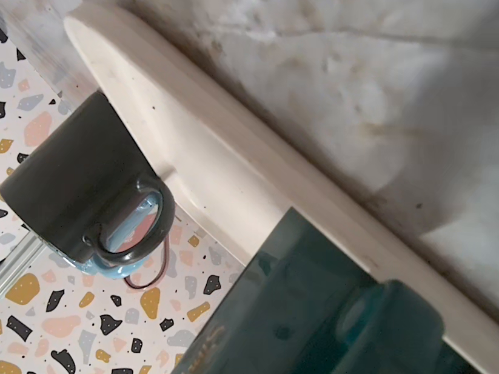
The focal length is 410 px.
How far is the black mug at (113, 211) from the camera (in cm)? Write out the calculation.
True size ≈ 10.8 cm
Edge pixels: (45, 140), (152, 251)
Apparent size = √((152 - 45)² + (251 - 140)²) = 154 px
Distance from the camera = focal length × true size / apparent size = 410 × 10.8 / 154 = 28.8 cm
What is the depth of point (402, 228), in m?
0.114
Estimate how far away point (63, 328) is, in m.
0.823
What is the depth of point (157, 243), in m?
0.293
